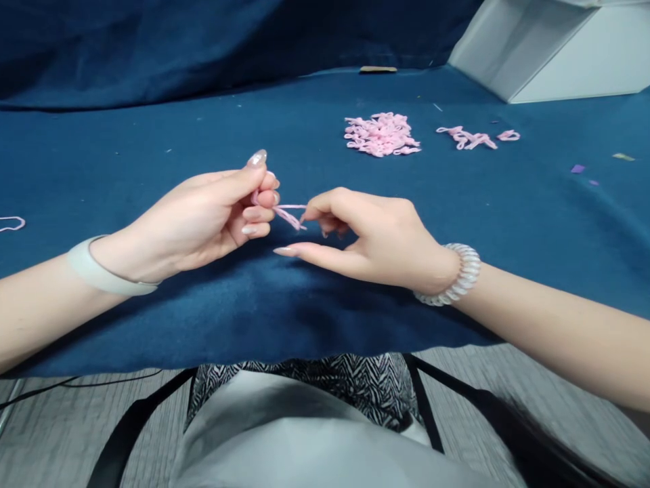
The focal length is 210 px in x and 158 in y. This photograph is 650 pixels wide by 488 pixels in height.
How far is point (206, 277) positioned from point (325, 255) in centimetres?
13.0

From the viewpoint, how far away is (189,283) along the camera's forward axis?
0.191 metres

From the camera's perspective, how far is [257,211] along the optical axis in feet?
0.451

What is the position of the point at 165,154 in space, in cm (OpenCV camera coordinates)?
(-24.9, -18.8, 29.1)

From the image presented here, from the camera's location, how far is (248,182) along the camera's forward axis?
128 millimetres

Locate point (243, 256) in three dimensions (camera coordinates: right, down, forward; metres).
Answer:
(-0.087, 0.019, 0.215)

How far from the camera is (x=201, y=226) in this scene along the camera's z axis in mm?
113

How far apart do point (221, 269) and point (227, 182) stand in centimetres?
12.9

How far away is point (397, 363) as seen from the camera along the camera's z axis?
1.337 ft

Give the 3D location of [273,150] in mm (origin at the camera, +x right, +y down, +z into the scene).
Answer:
(-81, -196, 324)

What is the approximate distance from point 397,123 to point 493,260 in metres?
0.304

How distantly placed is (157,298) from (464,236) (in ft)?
1.107

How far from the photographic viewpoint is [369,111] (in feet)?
1.325

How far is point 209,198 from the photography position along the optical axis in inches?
4.49

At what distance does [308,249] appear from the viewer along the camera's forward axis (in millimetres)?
157

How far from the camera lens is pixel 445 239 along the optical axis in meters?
0.272

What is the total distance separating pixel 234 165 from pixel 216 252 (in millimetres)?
231
